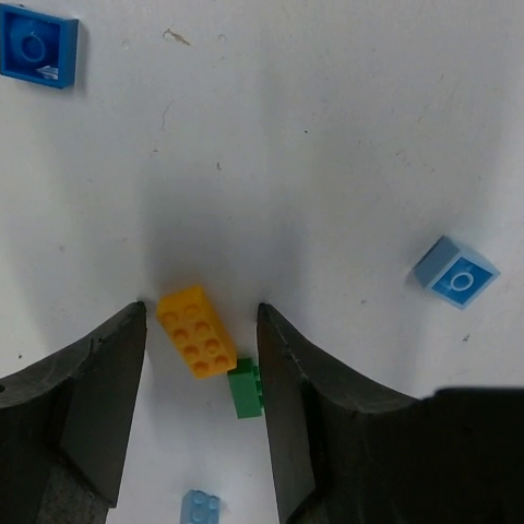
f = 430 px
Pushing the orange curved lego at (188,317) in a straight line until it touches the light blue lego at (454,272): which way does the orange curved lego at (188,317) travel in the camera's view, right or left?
Right
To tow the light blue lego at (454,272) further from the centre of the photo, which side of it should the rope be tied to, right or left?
Right
